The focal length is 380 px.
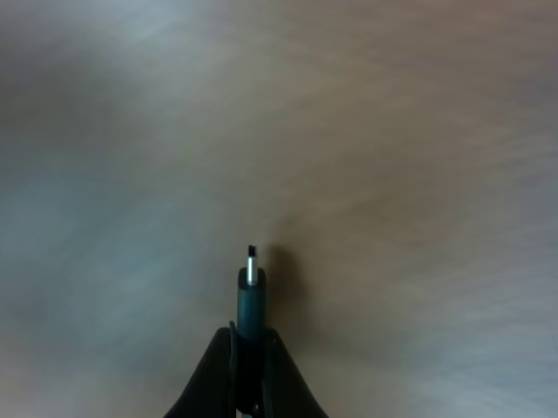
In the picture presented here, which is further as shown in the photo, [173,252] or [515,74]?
[173,252]

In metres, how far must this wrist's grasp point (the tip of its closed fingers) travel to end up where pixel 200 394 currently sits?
0.034

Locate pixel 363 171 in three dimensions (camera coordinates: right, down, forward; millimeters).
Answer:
(18, -8, 85)

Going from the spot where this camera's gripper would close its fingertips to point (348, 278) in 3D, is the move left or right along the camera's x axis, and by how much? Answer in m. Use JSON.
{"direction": "right", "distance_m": 0.025}

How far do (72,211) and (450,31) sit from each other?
0.103 metres

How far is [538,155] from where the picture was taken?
0.078m

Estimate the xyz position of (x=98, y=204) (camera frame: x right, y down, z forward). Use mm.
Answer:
(-51, -1, 102)

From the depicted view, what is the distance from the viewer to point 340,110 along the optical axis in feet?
0.271

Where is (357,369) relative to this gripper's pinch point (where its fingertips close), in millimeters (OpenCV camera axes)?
(29, 8, 7)

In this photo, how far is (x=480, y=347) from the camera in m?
0.093

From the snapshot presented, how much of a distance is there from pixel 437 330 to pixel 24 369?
0.140m

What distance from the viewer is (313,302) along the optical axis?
0.098 meters

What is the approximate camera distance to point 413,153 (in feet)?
0.270

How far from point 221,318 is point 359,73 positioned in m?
0.072

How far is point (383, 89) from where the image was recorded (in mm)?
80

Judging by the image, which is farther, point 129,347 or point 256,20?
point 129,347

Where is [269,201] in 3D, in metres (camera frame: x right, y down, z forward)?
(-0.003, -0.002, 0.092)

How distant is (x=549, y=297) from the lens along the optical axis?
8.6cm

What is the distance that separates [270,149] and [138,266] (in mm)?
52

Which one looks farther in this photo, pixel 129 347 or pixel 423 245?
pixel 129 347

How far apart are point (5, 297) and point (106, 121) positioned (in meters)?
0.078

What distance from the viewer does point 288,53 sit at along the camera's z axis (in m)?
0.081

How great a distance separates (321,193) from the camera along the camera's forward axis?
0.089m

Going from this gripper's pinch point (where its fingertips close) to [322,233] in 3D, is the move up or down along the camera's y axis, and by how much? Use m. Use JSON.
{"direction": "up", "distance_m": 0.029}
